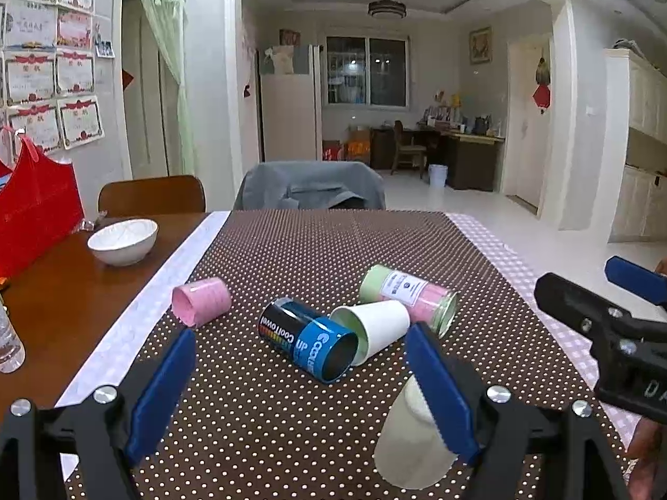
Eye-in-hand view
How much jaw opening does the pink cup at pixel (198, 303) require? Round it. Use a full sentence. A gripper closing on the pink cup at pixel (198, 303) needs an opening of about 6 cm.
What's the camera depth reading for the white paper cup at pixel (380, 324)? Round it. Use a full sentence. The white paper cup at pixel (380, 324) sits 36 cm from the camera.
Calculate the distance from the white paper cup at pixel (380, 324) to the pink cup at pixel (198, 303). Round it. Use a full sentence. In the real scene, the white paper cup at pixel (380, 324) and the pink cup at pixel (198, 303) are separated by 24 cm, point to point.
